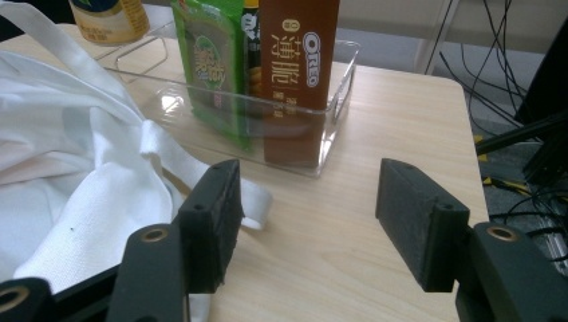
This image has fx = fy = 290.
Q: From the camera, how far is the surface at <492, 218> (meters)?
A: 1.030 m from the camera.
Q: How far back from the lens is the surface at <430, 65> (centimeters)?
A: That's 144.5 cm.
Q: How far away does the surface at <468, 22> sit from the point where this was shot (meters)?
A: I'd say 1.263 m.
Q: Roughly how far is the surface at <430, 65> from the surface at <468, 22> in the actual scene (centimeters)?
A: I get 23.4 cm.
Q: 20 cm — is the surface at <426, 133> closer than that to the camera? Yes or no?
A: no
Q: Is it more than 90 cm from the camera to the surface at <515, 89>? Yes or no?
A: yes
